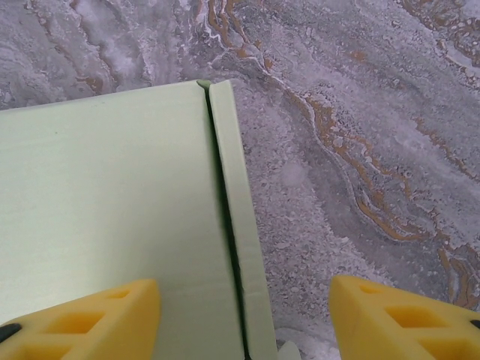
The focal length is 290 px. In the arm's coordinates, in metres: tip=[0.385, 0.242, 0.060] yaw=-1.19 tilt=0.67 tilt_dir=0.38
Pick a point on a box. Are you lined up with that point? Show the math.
Box: at (125, 184)
Spot straight below the gripper: (244, 290)
Offset right in the image ≈ -0.040 m
Offset up in the image ≈ 0.035 m
Image right, in the arm's axes = (cos(yaw), sin(yaw)) = (cos(-1.19), sin(-1.19)) = (0.372, -0.928)
Image up, in the arm's axes = (-sin(yaw), cos(yaw)) = (0.928, 0.372)
Move = offset right × image right + offset up × image up = -0.040 × (0.372, -0.928) + 0.035 × (0.928, 0.372) = (0.018, 0.050) m
Target = tip + move = (0.385, 0.242) + (0.018, 0.050) = (0.403, 0.292) m
Distance to move = √(0.018² + 0.050²) = 0.053 m
Lined up (within 0.02 m)? 0.053 ≥ 0.02, so no
